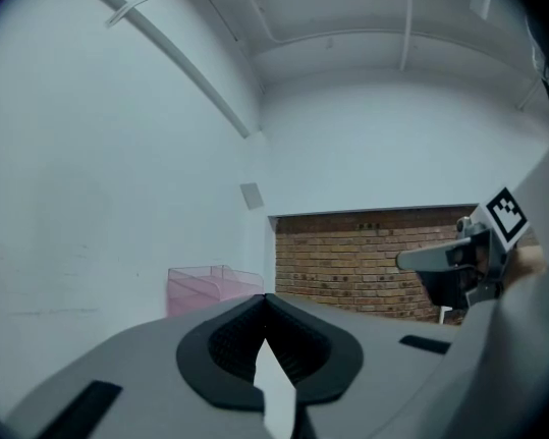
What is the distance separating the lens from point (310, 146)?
119.6 cm

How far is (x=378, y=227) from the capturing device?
106.7 centimetres

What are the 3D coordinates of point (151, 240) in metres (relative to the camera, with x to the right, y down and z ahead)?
(-0.480, 0.082, 0.491)

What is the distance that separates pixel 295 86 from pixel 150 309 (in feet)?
7.097

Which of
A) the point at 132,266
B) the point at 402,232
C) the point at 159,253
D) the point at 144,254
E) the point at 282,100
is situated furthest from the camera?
the point at 282,100

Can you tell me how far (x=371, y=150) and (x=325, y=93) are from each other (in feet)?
2.558

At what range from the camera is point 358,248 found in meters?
1.089

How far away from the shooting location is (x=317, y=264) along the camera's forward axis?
1.161 m

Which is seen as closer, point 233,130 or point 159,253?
point 159,253

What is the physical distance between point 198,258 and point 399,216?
141.4cm

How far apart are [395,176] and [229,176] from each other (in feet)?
3.915

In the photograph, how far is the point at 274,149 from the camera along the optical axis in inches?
50.87

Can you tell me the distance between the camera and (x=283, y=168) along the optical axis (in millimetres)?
1229

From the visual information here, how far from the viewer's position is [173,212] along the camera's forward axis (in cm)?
60.0

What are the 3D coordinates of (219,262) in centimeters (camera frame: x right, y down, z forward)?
(-32.6, 25.6, 85.8)

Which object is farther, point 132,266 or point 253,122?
point 253,122

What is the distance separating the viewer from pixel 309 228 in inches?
48.79

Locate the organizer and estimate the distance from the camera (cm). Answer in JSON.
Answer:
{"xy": [210, 284], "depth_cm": 37.8}
